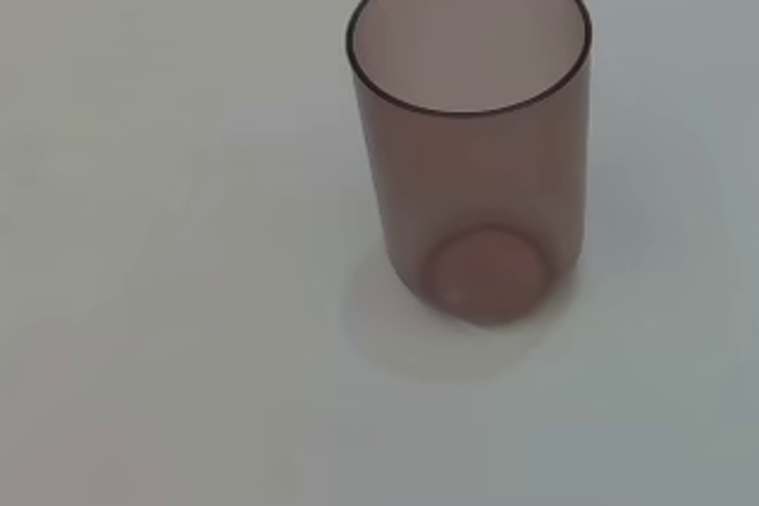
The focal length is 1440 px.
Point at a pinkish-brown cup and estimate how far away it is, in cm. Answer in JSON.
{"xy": [471, 139], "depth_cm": 40.7}
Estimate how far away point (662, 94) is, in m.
0.55
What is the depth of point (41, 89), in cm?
54.8
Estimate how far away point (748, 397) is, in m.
0.46
